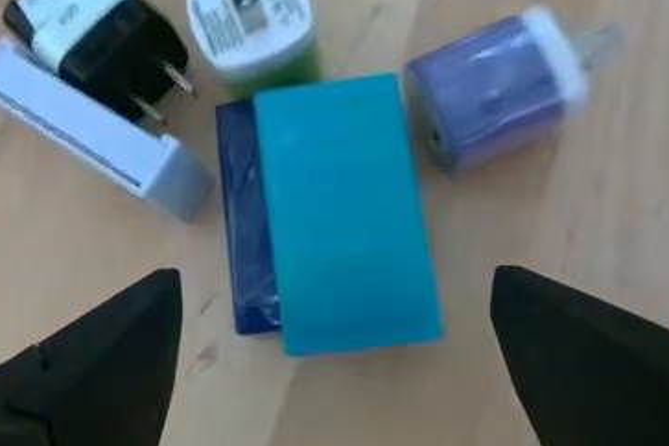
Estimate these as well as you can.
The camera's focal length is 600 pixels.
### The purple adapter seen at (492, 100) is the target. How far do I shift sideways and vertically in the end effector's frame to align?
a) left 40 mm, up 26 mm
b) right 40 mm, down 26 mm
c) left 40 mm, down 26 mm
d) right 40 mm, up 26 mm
d) right 40 mm, up 26 mm

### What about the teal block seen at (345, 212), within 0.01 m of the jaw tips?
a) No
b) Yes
a) No

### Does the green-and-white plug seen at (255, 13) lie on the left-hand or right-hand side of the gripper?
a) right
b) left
b) left

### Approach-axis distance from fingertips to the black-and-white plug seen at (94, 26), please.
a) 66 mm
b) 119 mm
a) 66 mm

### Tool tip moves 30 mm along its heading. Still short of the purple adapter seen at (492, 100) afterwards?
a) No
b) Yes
b) Yes

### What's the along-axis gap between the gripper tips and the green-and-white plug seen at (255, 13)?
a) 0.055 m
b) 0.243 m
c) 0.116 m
a) 0.055 m

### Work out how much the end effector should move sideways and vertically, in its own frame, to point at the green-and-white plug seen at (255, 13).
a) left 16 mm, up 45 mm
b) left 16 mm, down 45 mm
a) left 16 mm, up 45 mm

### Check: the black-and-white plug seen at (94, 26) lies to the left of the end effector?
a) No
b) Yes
b) Yes

